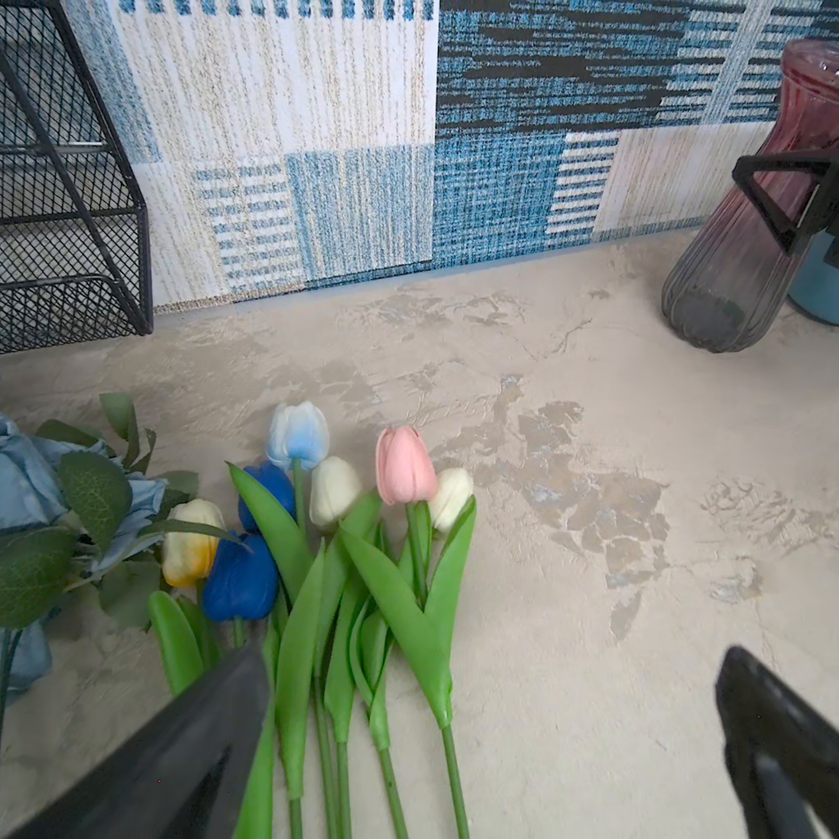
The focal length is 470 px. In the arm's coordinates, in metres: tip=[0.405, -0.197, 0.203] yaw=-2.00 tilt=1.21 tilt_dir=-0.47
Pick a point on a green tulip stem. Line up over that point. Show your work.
Green tulip stem: pixel (450, 749)
Where the gripper would land: (436, 788)
Gap right in the picture ≈ 0.005 m
Gap up in the picture ≈ 0.013 m
Picture right, in the arm's axes = (cos(yaw), sin(yaw)) = (cos(-2.00), sin(-2.00)) = (-0.416, -0.909)
Picture up, in the arm's axes = (-sin(yaw), cos(yaw)) = (0.909, -0.416)
Move = gap right * picture right + gap up * picture up = 0.005 * (-0.416, -0.909) + 0.013 * (0.909, -0.416) = (0.010, -0.010) m
Goal = tip + move = (0.405, -0.197) + (0.010, -0.010) = (0.415, -0.207) m
Distance to move = sqrt(0.010^2 + (-0.010)^2) = 0.014 m
Lined up before the move (within 0.02 m)? 0.014 < 0.02, so yes
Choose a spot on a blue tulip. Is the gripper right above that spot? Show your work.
Blue tulip: pixel (240, 586)
Where the gripper would land: (436, 788)
Gap right in the picture ≈ -0.108 m
Gap up in the picture ≈ 0.075 m
Picture right, in the arm's axes = (cos(yaw), sin(yaw)) = (cos(-2.00), sin(-2.00)) = (-0.416, -0.909)
Picture up, in the arm's axes = (-sin(yaw), cos(yaw)) = (0.909, -0.416)
Move = gap right * picture right + gap up * picture up = -0.108 * (-0.416, -0.909) + 0.075 * (0.909, -0.416) = (0.113, 0.067) m
Goal = tip + move = (0.405, -0.197) + (0.113, 0.067) = (0.518, -0.130) m
Distance to move = sqrt(0.113^2 + 0.067^2) = 0.131 m
Lined up (within 0.02 m)? 0.131 >= 0.02, so no
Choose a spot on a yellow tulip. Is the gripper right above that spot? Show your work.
Yellow tulip: pixel (189, 549)
Where the gripper would land: (436, 788)
Gap right in the picture ≈ -0.142 m
Gap up in the picture ≈ 0.094 m
Picture right, in the arm's axes = (cos(yaw), sin(yaw)) = (cos(-2.00), sin(-2.00)) = (-0.416, -0.909)
Picture up, in the arm's axes = (-sin(yaw), cos(yaw)) = (0.909, -0.416)
Move = gap right * picture right + gap up * picture up = -0.142 * (-0.416, -0.909) + 0.094 * (0.909, -0.416) = (0.145, 0.090) m
Goal = tip + move = (0.405, -0.197) + (0.145, 0.090) = (0.550, -0.107) m
Distance to move = sqrt(0.145^2 + 0.090^2) = 0.171 m
Lined up (within 0.02 m)? 0.171 >= 0.02, so no
